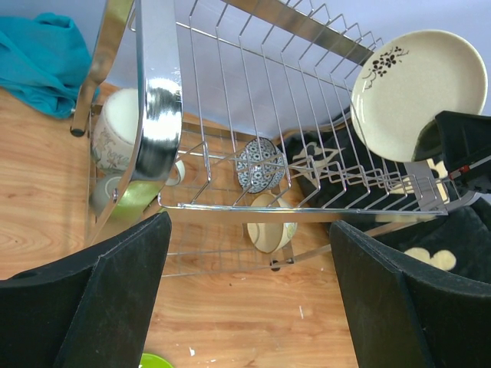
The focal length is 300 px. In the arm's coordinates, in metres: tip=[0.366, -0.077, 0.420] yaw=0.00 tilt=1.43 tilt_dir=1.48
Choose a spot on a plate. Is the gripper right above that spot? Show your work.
Plate: at (426, 73)
Spot straight below the gripper: (107, 312)
Error right in the picture ≈ 0.227 m
Error up in the picture ≈ 0.241 m
Picture right, in the arm's axes = (cos(yaw), sin(yaw)) = (cos(0.00), sin(0.00)) = (1.000, 0.000)
Picture up, in the arm's axes = (-sin(yaw), cos(yaw)) = (0.000, 1.000)
Move = error right × picture right + error up × picture up = 0.227 × (1.000, 0.000) + 0.241 × (0.000, 1.000) = (0.227, 0.241) m
Target = tip + move = (0.366, -0.077) + (0.227, 0.241) = (0.593, 0.164) m
Distance to move = √(0.227² + 0.241²) = 0.331 m
Lined up (within 0.02 m)? 0.331 ≥ 0.02, so no
